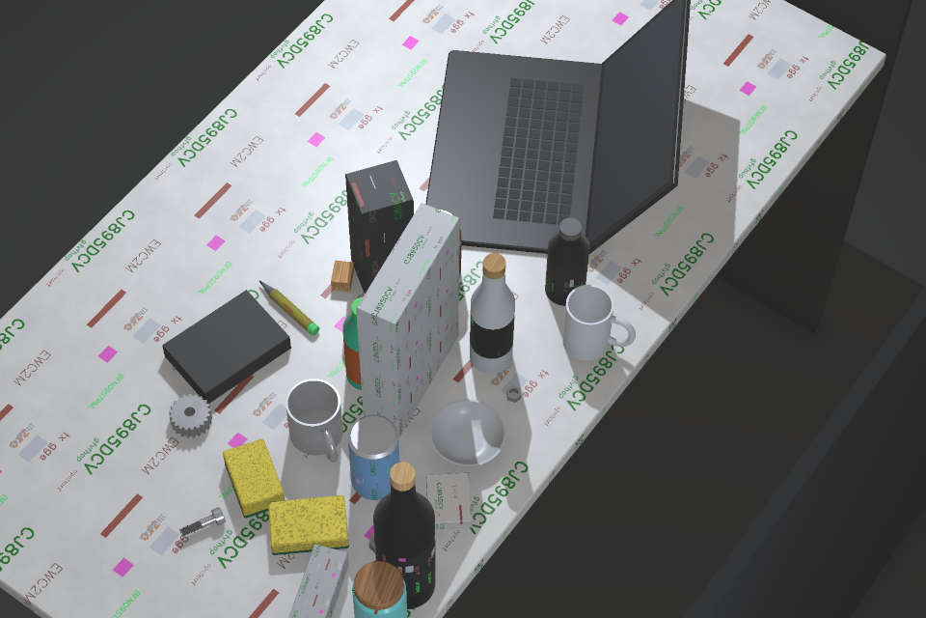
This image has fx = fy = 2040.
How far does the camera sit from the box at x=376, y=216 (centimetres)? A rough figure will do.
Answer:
Depth: 275 centimetres.
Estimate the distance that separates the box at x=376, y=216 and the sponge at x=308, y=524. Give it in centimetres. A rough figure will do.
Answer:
Close to 42 centimetres.
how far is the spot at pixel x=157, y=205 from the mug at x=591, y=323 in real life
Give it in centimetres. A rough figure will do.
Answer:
The distance is about 68 centimetres.
